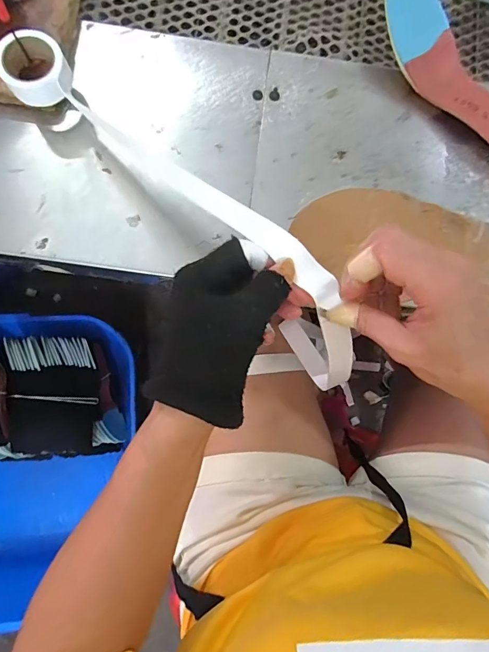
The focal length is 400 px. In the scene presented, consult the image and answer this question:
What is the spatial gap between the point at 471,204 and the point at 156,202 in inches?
11.43

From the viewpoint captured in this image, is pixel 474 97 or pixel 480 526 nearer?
pixel 474 97

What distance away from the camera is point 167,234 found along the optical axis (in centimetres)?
36.2

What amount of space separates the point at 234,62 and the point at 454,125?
0.220 metres

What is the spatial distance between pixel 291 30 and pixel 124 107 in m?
0.190

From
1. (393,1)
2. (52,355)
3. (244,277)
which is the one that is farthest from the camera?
(52,355)

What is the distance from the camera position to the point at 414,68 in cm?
36.8

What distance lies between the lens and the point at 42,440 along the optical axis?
893mm

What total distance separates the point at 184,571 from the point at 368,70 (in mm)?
564

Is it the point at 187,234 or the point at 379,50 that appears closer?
the point at 187,234

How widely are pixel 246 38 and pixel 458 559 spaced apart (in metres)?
0.562

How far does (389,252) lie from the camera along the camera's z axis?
217mm

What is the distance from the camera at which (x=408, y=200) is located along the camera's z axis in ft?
1.188

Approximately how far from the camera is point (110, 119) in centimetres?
38.0

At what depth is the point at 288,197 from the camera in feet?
1.195

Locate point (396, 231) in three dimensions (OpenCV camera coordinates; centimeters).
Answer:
(8.9, -5.5, 22.8)

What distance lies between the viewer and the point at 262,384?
1.486 ft

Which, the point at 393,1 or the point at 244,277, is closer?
the point at 244,277

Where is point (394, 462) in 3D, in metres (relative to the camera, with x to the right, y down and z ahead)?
(0.185, 0.168, 0.478)

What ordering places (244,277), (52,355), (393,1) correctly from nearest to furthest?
(244,277) < (393,1) < (52,355)

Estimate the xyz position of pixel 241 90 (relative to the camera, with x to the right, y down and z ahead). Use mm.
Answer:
(-2, -223, 379)

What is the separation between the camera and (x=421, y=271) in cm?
21.3

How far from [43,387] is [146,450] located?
774 mm
